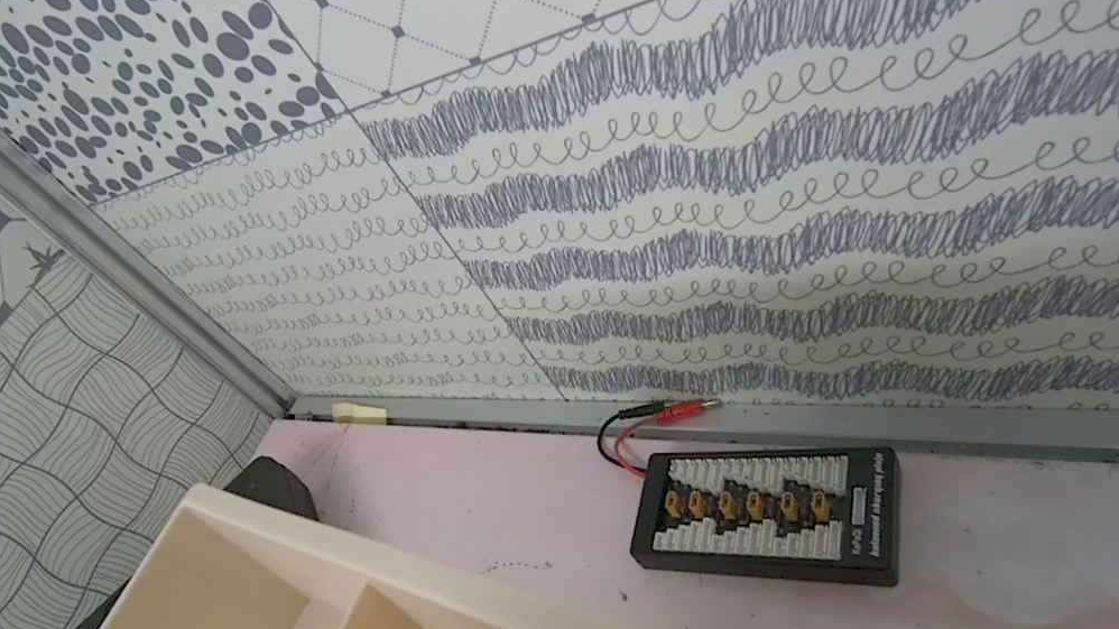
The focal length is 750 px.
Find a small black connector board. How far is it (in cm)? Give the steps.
Pixel: (760, 515)
Endpoints: (639, 512), (897, 517)
Apparent span = sqrt((897 - 639)**2 + (517 - 512)**2) = 258 px
Real span ~ 14.1 cm
Depth = focal length * real span / apparent span = 750 * 14.1 / 258 = 41.0 cm
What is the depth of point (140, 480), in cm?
75.4
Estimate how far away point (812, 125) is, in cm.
33.0
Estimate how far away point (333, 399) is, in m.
0.80
